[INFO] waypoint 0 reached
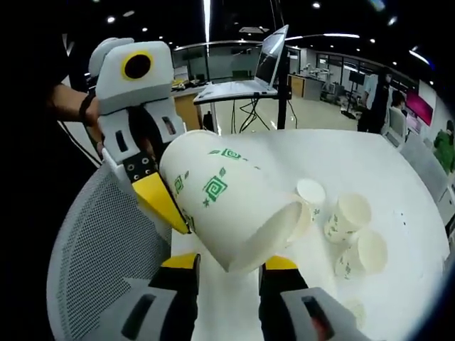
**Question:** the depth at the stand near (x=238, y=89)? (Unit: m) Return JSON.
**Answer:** {"estimate_m": 0.463}

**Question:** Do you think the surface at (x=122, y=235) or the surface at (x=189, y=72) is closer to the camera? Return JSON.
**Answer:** {"estimate": "surface at (x=122, y=235)"}

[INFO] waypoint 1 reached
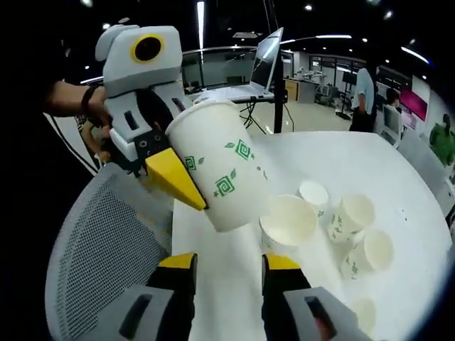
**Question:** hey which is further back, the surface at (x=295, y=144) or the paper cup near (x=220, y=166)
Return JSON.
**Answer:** {"estimate": "surface at (x=295, y=144)"}

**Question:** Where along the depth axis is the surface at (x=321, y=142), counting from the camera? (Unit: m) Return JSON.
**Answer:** {"estimate_m": 0.474}

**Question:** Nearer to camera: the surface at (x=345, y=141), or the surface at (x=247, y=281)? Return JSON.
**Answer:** {"estimate": "surface at (x=247, y=281)"}

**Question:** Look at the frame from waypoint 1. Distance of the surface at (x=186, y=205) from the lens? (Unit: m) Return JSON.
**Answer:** {"estimate_m": 0.309}

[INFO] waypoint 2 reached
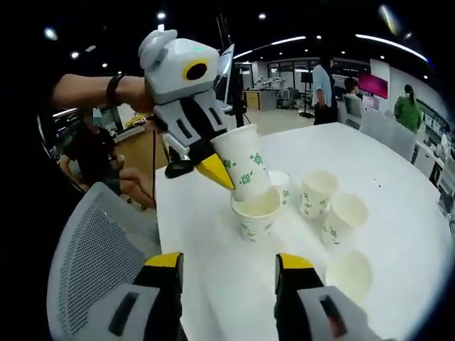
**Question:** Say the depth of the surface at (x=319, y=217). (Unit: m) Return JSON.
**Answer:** {"estimate_m": 0.259}

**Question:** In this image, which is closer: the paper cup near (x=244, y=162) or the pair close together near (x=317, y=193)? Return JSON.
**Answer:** {"estimate": "paper cup"}

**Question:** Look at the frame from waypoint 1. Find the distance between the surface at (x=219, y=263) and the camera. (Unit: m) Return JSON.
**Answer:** {"estimate_m": 0.215}

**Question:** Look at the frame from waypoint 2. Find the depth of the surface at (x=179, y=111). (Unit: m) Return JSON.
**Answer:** {"estimate_m": 0.149}

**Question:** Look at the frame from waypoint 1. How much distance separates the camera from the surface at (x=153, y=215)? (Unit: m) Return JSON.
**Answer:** {"estimate_m": 0.272}

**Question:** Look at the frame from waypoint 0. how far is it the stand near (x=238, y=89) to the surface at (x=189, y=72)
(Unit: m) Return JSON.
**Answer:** {"estimate_m": 5.489}

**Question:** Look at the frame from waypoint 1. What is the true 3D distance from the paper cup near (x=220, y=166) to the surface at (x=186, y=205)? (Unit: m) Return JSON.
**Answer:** {"estimate_m": 0.245}

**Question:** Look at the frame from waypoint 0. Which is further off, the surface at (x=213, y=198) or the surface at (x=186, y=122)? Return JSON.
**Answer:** {"estimate": "surface at (x=186, y=122)"}

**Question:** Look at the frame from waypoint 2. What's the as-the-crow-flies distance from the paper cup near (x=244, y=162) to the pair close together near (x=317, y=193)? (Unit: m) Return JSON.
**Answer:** {"estimate_m": 0.148}

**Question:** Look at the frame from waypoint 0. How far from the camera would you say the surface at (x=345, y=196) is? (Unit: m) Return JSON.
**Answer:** {"estimate_m": 0.186}

